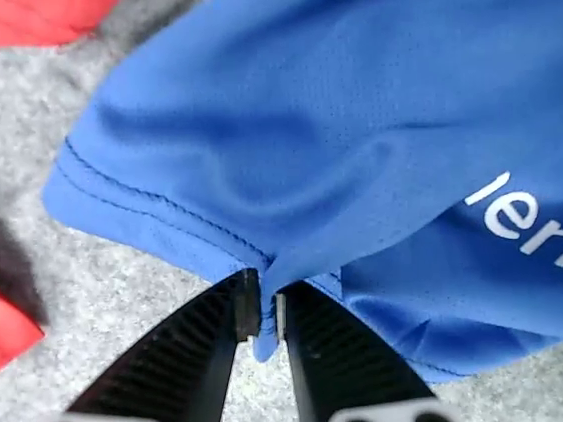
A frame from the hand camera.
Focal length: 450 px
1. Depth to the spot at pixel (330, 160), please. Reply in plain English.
The spot at pixel (330, 160) is at a depth of 120 millimeters.
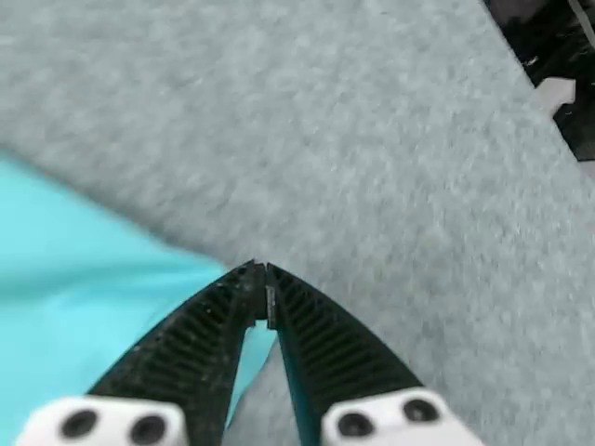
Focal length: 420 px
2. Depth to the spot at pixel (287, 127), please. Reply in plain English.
The spot at pixel (287, 127) is at a depth of 207 millimeters.
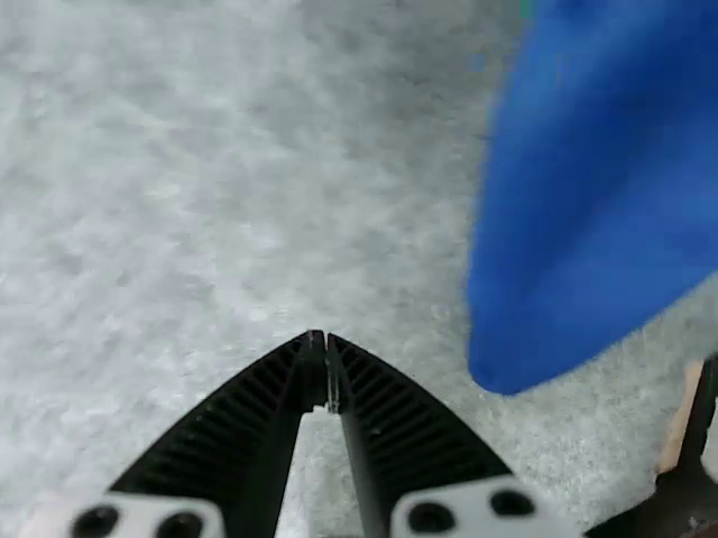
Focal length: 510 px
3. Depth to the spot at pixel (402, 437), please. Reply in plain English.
The spot at pixel (402, 437) is at a depth of 93 millimeters.
